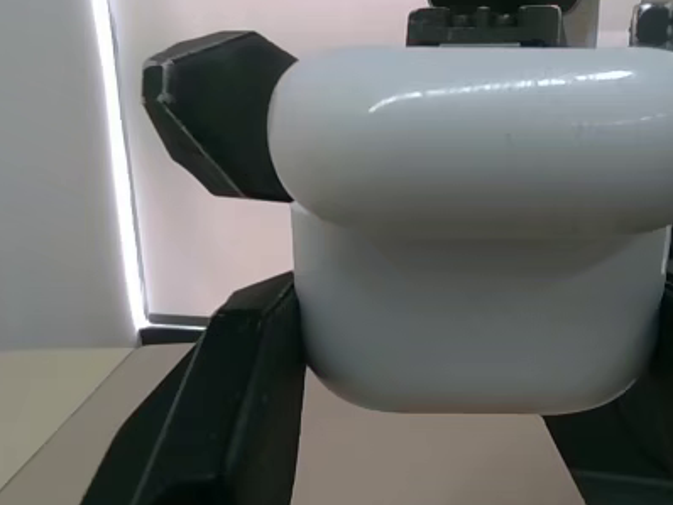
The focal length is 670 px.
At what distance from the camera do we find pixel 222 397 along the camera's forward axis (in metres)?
0.070

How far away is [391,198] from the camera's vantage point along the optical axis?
7.3 cm

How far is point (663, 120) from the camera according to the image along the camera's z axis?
0.220 ft

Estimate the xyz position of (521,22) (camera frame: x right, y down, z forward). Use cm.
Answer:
(4.1, -5.1, 14.4)

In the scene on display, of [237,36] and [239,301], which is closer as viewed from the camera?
[239,301]

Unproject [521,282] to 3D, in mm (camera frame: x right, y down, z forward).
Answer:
(24, 4, 85)

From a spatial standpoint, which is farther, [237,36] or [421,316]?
[237,36]

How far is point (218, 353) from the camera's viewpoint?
0.257ft

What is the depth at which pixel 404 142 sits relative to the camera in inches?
2.76

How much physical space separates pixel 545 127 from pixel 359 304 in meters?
0.035

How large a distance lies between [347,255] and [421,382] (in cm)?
2.1

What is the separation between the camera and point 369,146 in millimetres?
71

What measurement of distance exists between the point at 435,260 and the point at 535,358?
20 mm

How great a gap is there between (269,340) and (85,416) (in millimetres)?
575

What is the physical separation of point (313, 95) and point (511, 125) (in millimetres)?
22

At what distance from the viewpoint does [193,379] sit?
0.240ft

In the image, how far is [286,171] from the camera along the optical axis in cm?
7.7

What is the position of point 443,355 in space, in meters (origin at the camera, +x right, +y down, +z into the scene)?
(0.015, 0.014, 0.090)

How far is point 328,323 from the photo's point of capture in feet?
0.301

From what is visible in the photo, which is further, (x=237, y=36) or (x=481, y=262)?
(x=237, y=36)

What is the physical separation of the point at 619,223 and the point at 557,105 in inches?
0.62
